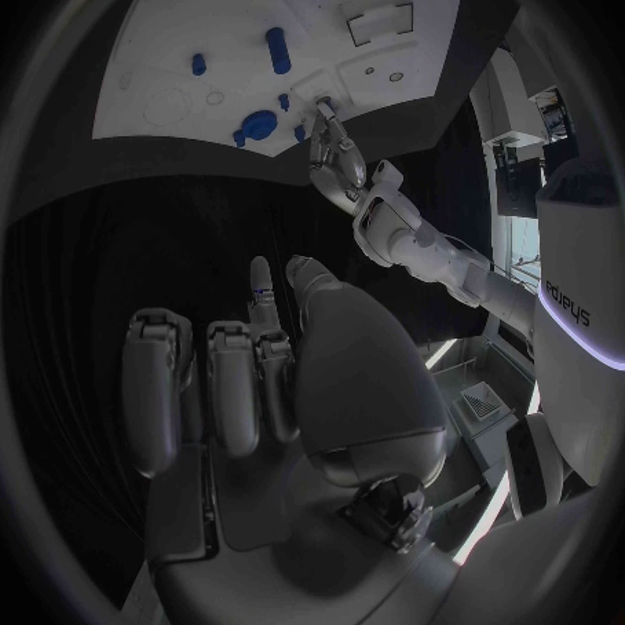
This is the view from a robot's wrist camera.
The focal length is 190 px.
Query: Nearer to camera: the surface at x=443, y=321, or the surface at x=244, y=159?
Result: surface at x=244, y=159
Query: Nearer to camera: the surface at x=296, y=149, or the surface at x=230, y=106?
Result: surface at x=230, y=106
Query: Nearer to camera: the surface at x=439, y=365, or the surface at x=441, y=331?
Result: surface at x=441, y=331
Query: How far back from the lens is the surface at x=281, y=106 (cm)? Leave out the unit.
Result: 21
Query: In the actual world, the surface at x=443, y=321 is how far from the surface at x=441, y=331 (cm)? Leave out the unit.
Result: 7
Query: Roughly how far is the surface at x=281, y=106 from the surface at x=296, y=149 in the actual scene (cm)? Leave out the unit.
Result: 21
